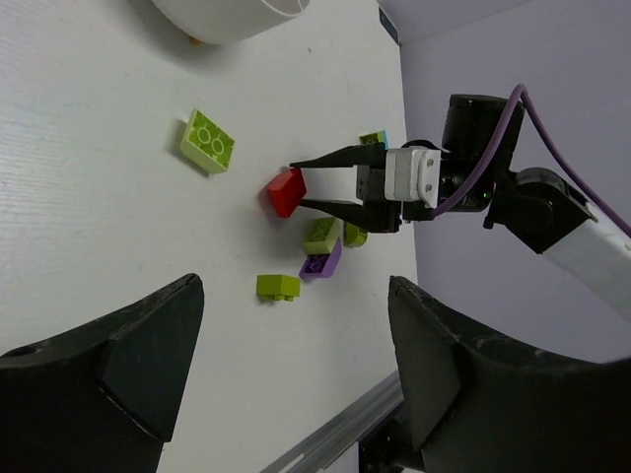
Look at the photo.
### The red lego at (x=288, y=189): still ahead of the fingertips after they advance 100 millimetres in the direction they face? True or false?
true

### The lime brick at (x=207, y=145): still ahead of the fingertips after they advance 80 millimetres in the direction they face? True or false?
true

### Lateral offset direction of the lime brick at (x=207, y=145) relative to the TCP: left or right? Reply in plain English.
To center on the lime brick at (x=207, y=145), the arm must translate left.

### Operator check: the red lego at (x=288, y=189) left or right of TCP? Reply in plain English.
The side of the gripper that the red lego at (x=288, y=189) is on is the left.

